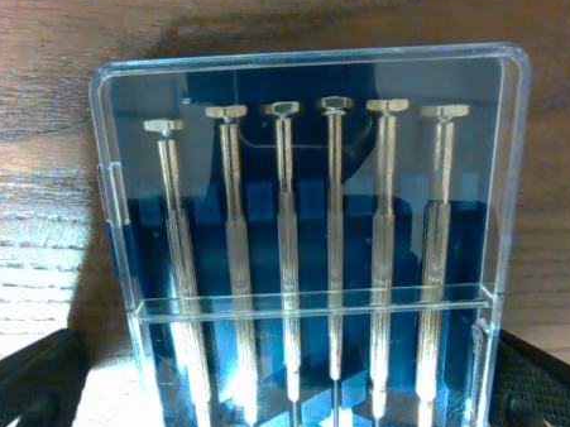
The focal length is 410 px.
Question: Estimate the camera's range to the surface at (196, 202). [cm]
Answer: The surface at (196, 202) sits about 8 centimetres away.

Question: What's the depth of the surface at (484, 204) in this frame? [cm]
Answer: 9 centimetres, roughly.

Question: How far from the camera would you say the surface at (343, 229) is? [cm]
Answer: About 8 centimetres from the camera.

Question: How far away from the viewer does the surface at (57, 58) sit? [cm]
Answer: It's roughly 8 centimetres from the lens.

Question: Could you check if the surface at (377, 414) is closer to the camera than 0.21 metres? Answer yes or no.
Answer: yes

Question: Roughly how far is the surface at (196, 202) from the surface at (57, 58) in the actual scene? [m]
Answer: They're about 0.04 metres apart.

